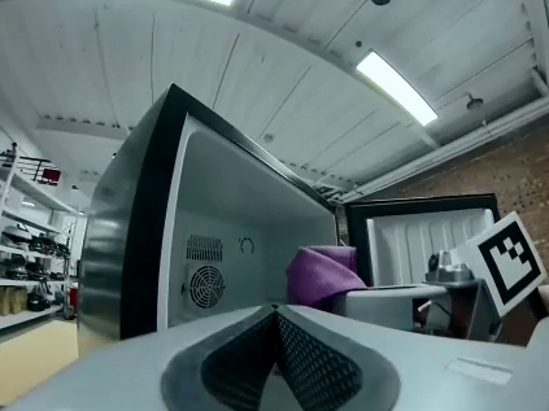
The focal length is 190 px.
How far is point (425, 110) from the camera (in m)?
1.479
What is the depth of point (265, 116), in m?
2.207
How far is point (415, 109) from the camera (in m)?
1.485
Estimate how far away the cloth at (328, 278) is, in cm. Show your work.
True span ~ 7.3 cm
Endpoints: (287, 278), (360, 278)
Span in pixels = 360 - 287 = 73 px
Distance = focal length * true span / span in pixels = 190 * 7.3 / 73 = 19.0 cm
